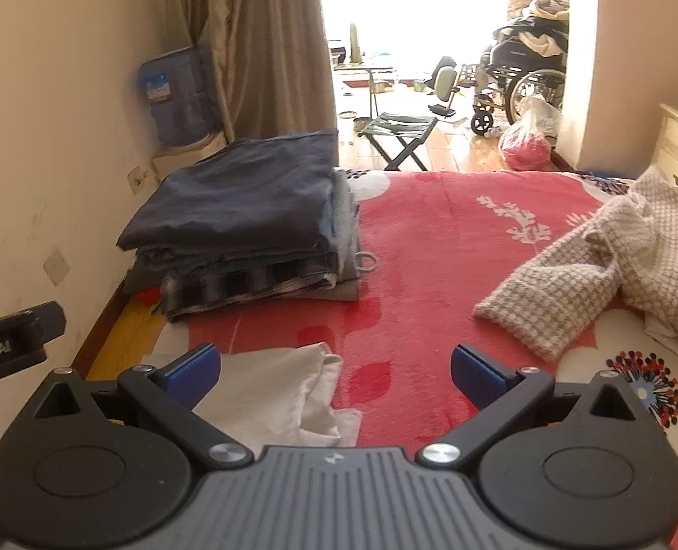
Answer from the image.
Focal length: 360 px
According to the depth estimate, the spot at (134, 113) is 1.173 m from the camera.
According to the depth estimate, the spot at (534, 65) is 1.488 m from the camera.
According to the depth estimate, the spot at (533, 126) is 1.362 m from the camera.
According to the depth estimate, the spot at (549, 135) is 1.375 m from the camera.
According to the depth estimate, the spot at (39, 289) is 0.812 m from the camera.
